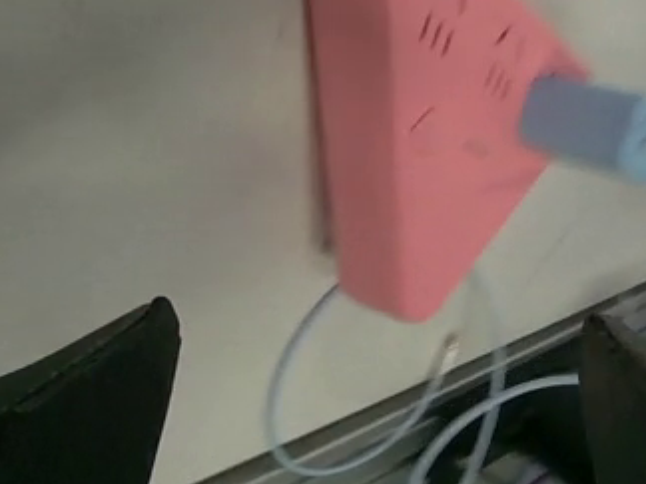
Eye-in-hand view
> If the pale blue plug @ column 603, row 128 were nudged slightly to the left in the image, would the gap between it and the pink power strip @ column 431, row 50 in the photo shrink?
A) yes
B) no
A
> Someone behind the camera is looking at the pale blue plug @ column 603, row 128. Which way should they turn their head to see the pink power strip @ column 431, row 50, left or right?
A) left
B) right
A
